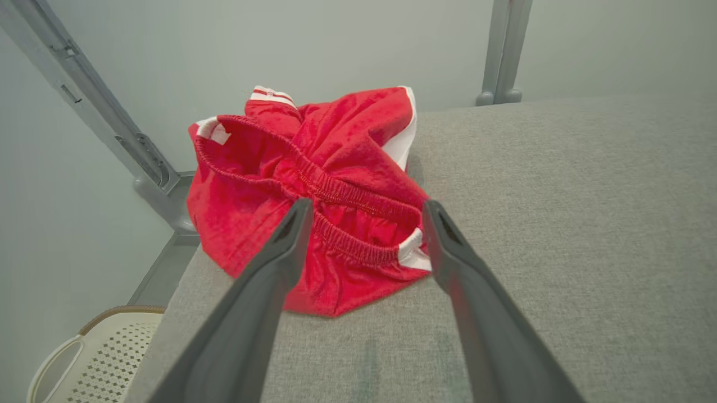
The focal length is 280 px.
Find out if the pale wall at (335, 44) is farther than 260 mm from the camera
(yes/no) yes
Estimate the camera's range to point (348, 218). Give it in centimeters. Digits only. 21
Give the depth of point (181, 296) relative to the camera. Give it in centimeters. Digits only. 26
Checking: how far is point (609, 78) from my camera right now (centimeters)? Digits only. 60
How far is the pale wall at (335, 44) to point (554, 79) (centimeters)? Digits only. 51
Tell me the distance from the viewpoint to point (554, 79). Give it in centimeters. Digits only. 61
